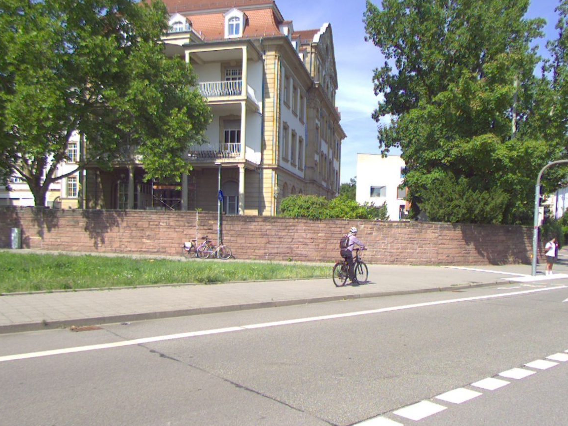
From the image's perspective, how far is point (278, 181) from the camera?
124ft

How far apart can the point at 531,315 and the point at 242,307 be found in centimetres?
605

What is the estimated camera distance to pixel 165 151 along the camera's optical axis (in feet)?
87.1

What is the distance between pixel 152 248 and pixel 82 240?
4.17 metres

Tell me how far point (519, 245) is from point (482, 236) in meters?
3.73

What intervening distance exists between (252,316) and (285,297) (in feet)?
7.37

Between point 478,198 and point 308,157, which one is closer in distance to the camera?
point 478,198

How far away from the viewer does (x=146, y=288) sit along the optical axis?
1188 cm

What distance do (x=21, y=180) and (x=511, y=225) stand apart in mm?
29617

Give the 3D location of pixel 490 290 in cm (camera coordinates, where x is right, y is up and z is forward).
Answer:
(671, -242, 1596)

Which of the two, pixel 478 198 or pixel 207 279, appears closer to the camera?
pixel 207 279

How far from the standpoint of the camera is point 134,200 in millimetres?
37322

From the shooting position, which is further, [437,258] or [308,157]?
[308,157]

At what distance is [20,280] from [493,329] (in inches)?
413

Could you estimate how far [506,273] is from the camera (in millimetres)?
22616

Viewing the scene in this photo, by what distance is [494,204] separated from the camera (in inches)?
1028

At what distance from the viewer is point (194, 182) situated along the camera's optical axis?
122 ft

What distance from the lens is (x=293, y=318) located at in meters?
9.26

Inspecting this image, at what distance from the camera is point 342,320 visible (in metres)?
9.14

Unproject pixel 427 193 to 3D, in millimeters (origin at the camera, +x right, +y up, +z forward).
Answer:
(8129, 1078, 28060)

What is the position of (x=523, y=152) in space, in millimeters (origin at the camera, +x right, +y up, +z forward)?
(12460, 3027, 25942)

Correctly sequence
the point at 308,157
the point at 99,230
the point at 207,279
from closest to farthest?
1. the point at 207,279
2. the point at 99,230
3. the point at 308,157

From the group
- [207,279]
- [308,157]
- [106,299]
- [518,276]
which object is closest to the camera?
[106,299]
